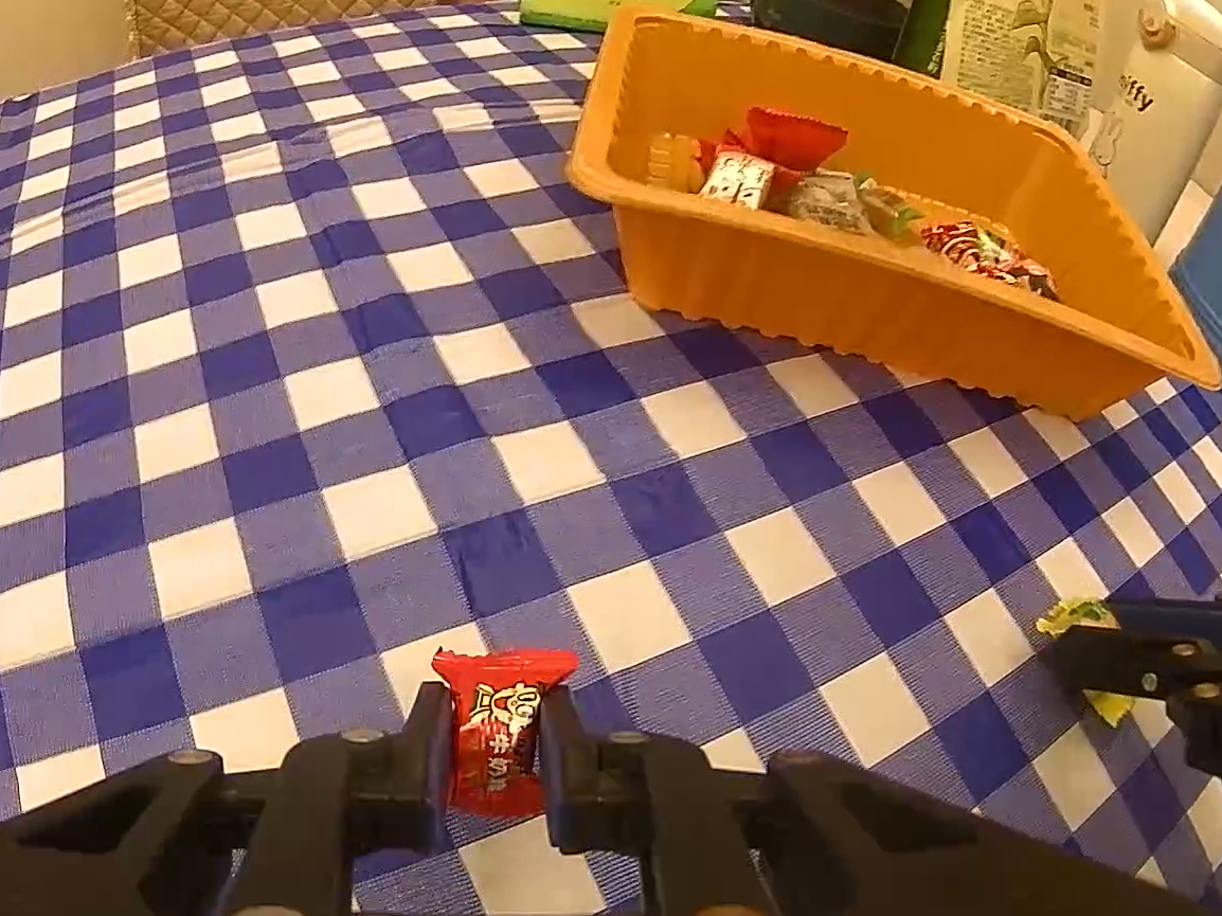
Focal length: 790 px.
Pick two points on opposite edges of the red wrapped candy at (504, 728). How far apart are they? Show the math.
Actual size ≈ 3.3 cm
Edge pixels: (504, 651), (504, 818)
Apparent size = 818 - 651 = 167 px
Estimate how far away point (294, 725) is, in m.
0.194
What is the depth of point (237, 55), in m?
0.433
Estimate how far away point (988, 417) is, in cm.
27.4
